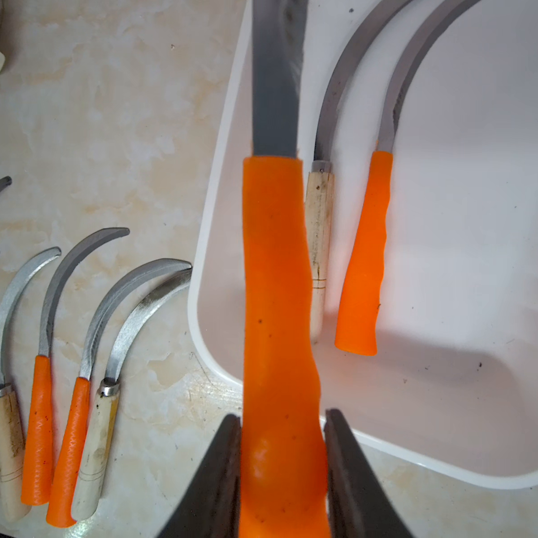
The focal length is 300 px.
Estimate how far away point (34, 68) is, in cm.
30.6
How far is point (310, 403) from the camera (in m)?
0.079
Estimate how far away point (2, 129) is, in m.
0.320
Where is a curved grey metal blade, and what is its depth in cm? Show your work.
Location: (177, 283)
Edge pixels: (105, 371), (180, 270)
Apparent span = sqrt((180 - 105)^2 + (371 - 270)^2) = 126 px
Actual span: about 12.9 cm
Depth = focal length * actual span / apparent span = 300 * 12.9 / 126 = 30.7 cm
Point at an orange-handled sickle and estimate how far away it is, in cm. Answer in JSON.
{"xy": [365, 271], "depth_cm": 22.5}
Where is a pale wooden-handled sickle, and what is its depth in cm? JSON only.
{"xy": [102, 417], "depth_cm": 30.0}
